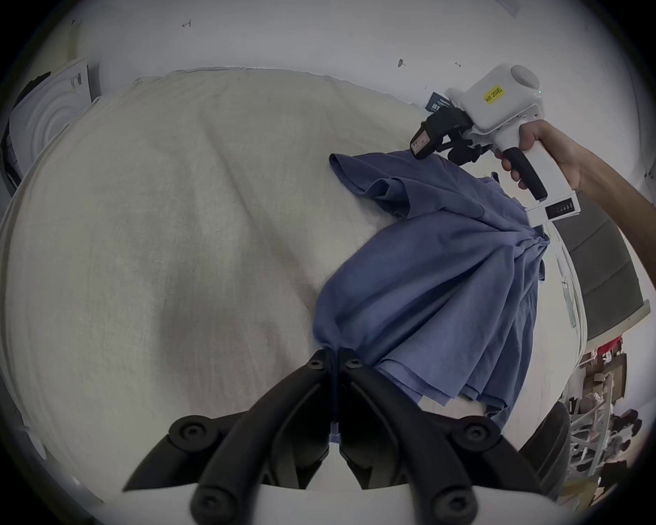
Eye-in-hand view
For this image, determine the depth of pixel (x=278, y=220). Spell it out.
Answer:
One hundred thirty-nine millimetres
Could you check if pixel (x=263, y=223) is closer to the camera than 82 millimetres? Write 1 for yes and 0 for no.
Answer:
0
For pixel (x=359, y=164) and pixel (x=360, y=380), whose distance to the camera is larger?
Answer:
Pixel (x=359, y=164)
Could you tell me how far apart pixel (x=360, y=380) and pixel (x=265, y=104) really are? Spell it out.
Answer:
Three hundred sixty-three millimetres
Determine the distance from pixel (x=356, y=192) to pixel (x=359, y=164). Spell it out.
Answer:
Forty millimetres
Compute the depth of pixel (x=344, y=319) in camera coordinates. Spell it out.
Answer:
One hundred twenty-one millimetres
